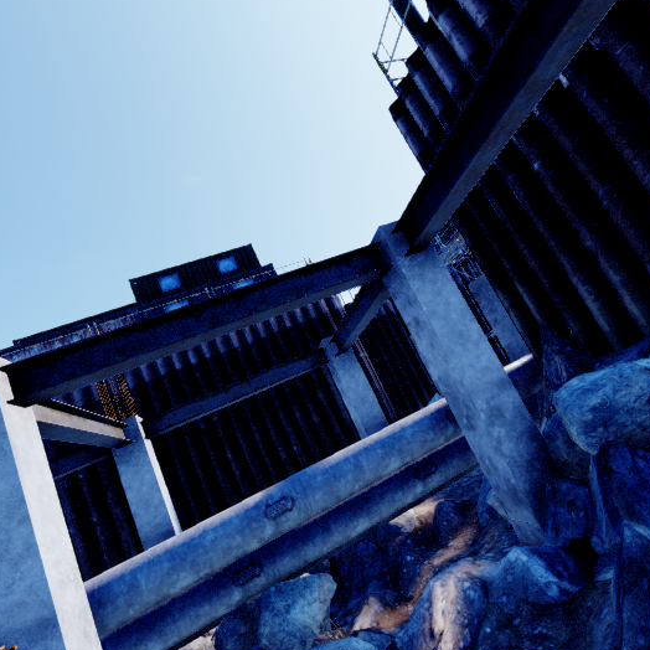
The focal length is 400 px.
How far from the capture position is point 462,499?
7759 mm

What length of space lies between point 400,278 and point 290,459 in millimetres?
9898

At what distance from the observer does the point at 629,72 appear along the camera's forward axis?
4043 millimetres

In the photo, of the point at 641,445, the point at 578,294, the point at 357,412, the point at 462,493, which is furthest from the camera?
the point at 357,412

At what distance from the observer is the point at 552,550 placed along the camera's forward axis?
3569 mm

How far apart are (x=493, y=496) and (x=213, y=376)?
1047 centimetres

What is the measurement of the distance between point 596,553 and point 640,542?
4.90ft

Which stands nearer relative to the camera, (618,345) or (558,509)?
(558,509)

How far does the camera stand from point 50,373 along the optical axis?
14.1 ft

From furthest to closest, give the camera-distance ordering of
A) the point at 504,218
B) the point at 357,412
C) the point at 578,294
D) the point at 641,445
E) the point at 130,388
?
the point at 130,388 > the point at 357,412 > the point at 504,218 > the point at 578,294 > the point at 641,445

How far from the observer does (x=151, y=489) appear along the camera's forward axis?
27.1 ft

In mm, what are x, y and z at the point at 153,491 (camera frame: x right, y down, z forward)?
(-3434, 3370, 8229)

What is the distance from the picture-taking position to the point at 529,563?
133 inches

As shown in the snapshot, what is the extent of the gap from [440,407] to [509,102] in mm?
4833

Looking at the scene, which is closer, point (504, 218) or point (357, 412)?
point (504, 218)

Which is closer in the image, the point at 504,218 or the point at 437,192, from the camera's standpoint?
the point at 437,192

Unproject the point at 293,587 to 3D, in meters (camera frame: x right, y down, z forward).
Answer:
(-0.48, 4.15, 6.28)

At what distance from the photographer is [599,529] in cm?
348

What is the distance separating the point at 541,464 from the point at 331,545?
3537 mm

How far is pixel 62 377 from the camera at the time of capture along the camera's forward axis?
14.1ft

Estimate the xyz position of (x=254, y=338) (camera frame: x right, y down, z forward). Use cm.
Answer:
(-248, 47, 1457)

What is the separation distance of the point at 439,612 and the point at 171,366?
11.6 m

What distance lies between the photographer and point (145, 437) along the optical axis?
8667 mm
